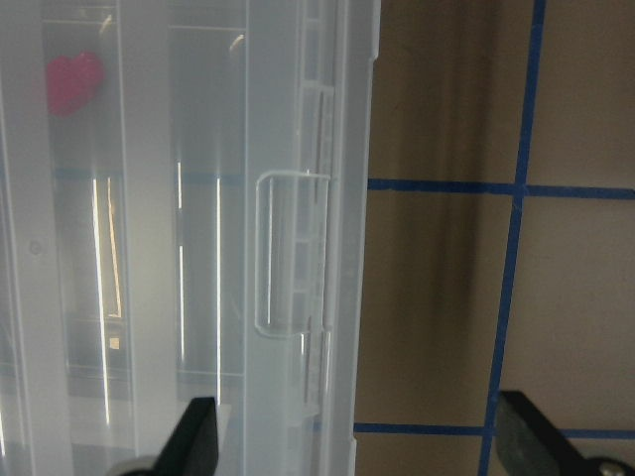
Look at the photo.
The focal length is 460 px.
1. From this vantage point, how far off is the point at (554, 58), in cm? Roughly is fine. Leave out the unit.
39
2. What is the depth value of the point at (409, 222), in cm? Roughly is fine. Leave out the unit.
42
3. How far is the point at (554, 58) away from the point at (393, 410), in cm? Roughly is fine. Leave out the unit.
35
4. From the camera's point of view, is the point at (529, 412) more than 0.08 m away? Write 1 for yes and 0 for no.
1
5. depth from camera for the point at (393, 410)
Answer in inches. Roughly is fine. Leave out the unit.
18
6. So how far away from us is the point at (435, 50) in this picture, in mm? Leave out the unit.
391
